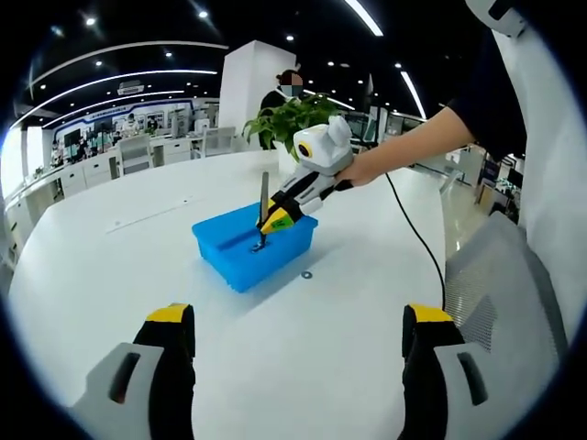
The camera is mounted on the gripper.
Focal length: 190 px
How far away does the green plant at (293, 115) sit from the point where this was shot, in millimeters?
640
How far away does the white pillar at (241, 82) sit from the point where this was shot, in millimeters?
2658
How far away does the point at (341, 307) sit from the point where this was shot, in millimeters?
225
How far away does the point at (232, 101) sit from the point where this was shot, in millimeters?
2929
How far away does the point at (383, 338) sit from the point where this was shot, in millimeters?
180
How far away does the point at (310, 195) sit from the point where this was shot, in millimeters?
277
